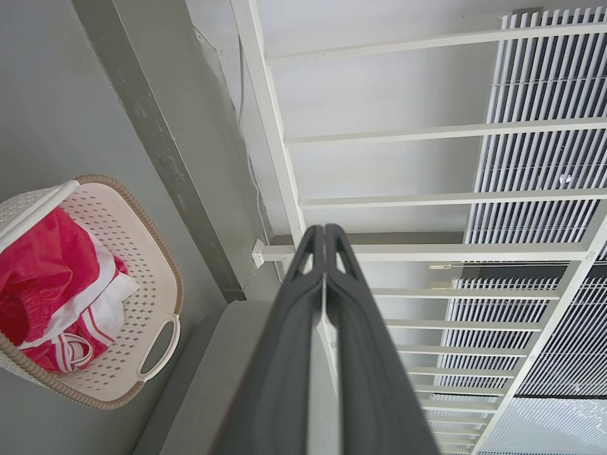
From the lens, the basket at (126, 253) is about 52 centimeters away.
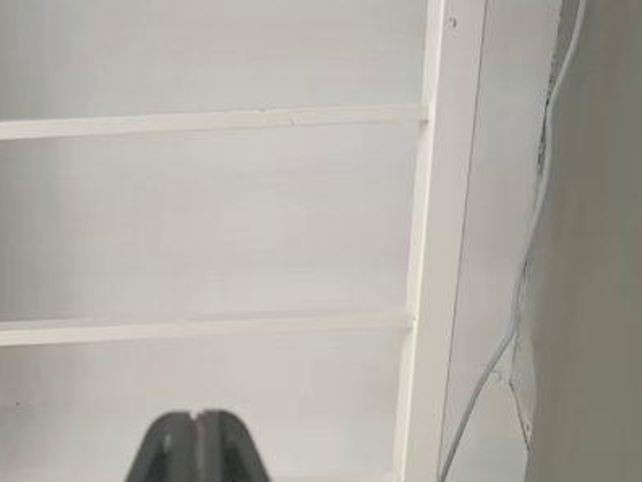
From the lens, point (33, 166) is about 86 centimeters away.
